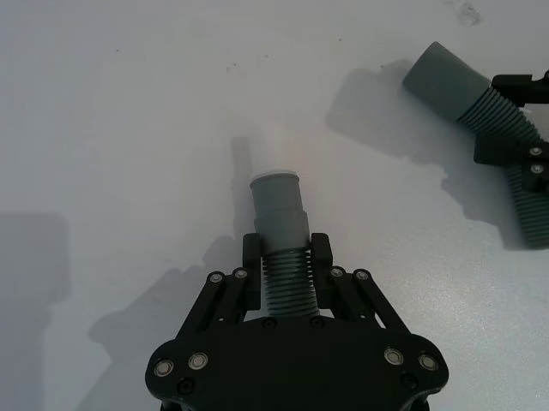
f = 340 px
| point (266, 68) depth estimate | 207 mm |
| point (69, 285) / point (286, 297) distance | 118 mm |
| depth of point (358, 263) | 187 mm |
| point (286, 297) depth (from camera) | 160 mm |
